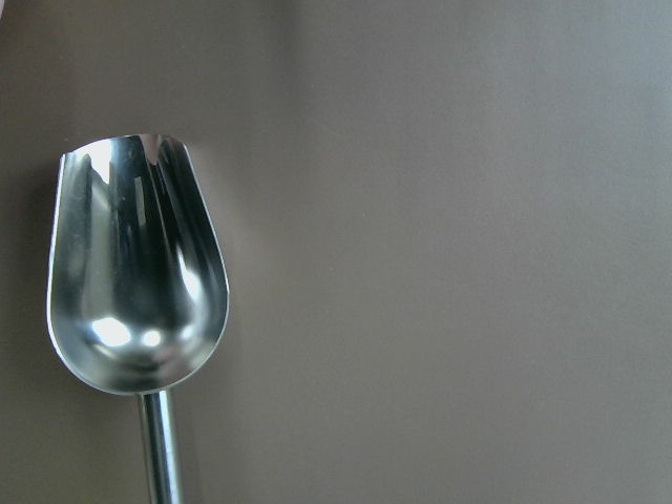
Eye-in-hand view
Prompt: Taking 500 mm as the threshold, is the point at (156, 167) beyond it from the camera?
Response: no

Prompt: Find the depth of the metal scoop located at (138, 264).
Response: around 275 mm

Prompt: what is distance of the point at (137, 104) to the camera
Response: around 288 mm

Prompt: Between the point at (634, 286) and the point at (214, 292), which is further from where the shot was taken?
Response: the point at (634, 286)

